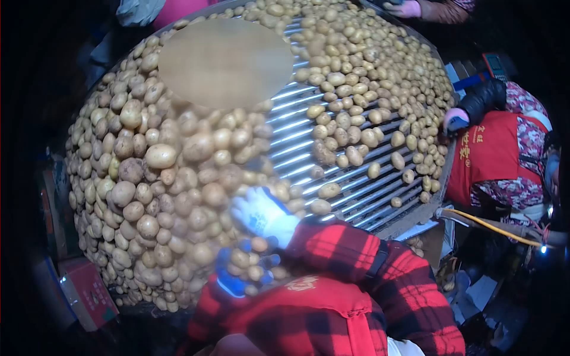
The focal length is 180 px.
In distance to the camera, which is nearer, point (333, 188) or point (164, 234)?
point (164, 234)

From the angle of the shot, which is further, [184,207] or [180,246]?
[180,246]

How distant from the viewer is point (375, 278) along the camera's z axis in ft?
0.867

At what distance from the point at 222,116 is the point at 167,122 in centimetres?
12.7

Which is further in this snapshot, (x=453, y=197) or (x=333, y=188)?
(x=453, y=197)

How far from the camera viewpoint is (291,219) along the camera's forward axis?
0.342 meters

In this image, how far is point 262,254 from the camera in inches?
11.87

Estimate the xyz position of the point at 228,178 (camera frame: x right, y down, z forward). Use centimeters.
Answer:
(-13.4, -0.7, 35.0)

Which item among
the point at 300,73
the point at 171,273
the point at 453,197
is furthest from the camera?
the point at 453,197

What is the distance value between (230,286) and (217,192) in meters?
0.187

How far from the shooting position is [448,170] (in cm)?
50.0

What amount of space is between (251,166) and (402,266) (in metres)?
0.375

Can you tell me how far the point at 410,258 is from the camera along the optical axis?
240 millimetres

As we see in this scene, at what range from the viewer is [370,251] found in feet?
0.898

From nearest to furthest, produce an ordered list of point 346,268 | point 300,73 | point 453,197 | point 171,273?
point 346,268 → point 171,273 → point 300,73 → point 453,197

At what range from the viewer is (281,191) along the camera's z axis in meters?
0.417

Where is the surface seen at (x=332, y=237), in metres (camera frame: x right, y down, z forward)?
(0.063, 0.093, 0.295)

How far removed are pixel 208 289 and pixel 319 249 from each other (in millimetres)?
239

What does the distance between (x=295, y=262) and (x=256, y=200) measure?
0.220 meters

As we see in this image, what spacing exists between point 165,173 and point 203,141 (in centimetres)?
9.5

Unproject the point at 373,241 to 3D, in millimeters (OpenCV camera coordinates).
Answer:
(137, 104, 288)

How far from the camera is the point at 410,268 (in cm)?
22.9

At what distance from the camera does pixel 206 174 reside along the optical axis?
12.91 inches
